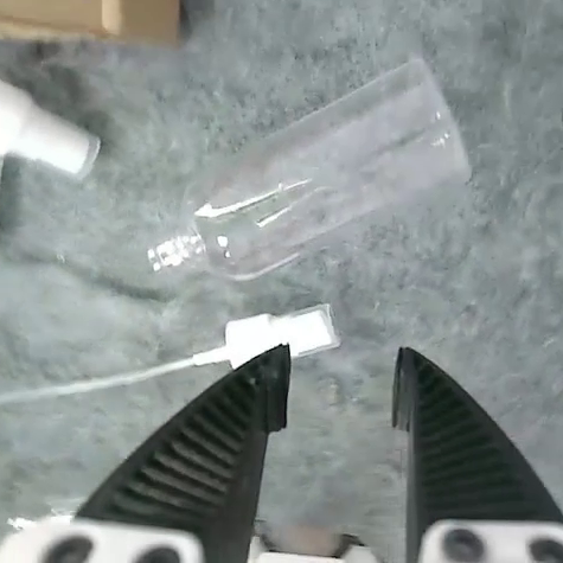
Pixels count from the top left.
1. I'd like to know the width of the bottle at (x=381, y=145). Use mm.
44
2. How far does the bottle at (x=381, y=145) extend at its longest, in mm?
130
